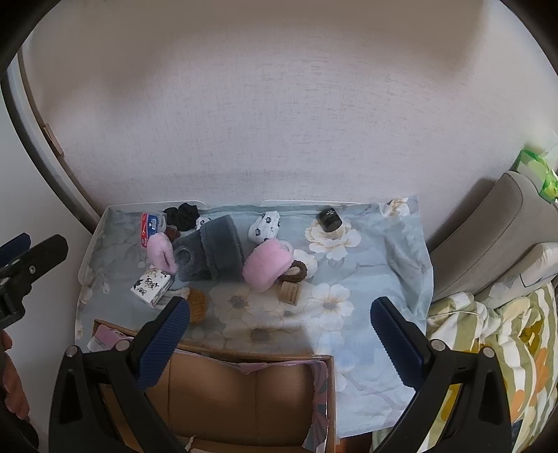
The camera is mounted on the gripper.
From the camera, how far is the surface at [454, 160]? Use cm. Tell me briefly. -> The surface at [454, 160] sits 27.0 centimeters from the camera.
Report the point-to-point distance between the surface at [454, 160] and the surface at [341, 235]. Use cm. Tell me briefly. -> A string stretched from the surface at [454, 160] to the surface at [341, 235] would measure 26.5 centimeters.
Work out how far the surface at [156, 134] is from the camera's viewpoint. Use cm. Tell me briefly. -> In camera coordinates, the surface at [156, 134] has a depth of 26.0 centimeters.
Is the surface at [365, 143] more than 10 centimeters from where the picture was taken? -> yes
